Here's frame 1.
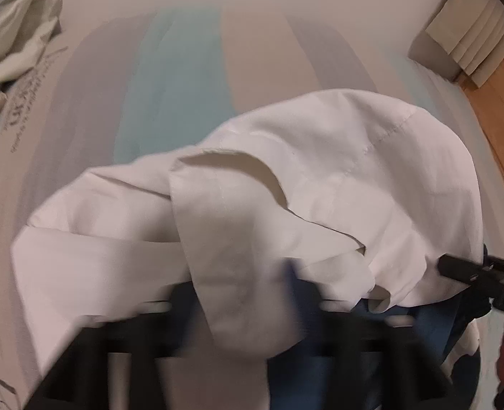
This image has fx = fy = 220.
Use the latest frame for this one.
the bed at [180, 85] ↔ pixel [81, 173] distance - 157 millimetres
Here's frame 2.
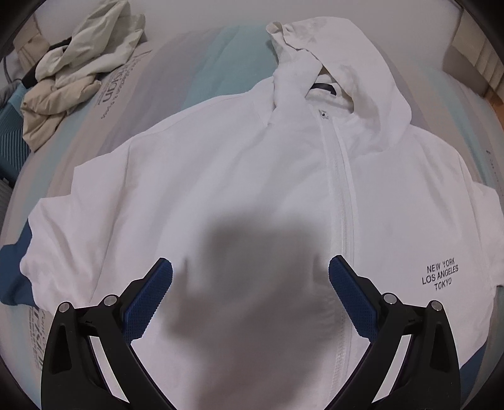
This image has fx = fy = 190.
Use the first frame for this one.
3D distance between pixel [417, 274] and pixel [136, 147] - 280 millimetres
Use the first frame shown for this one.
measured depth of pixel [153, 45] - 261 millimetres
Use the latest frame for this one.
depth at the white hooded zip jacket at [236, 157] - 183 millimetres
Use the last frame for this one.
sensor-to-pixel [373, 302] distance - 63 millimetres
